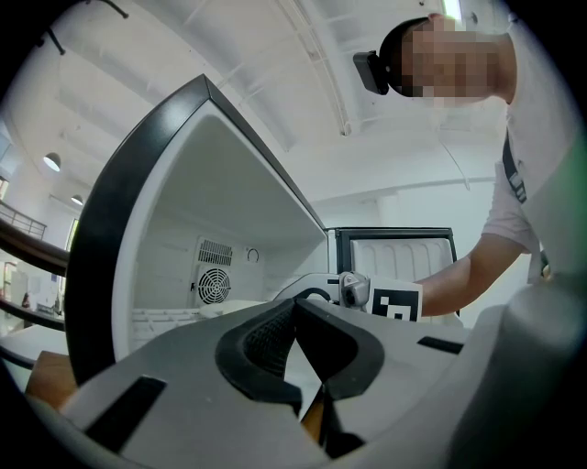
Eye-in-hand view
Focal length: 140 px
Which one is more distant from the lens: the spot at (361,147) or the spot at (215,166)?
The spot at (361,147).

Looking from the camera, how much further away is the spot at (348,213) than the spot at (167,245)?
7.5 ft.

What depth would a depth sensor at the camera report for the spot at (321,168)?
8.0 ft.

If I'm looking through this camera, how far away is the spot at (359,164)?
6.8 ft.

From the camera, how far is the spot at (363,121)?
6.6 ft.

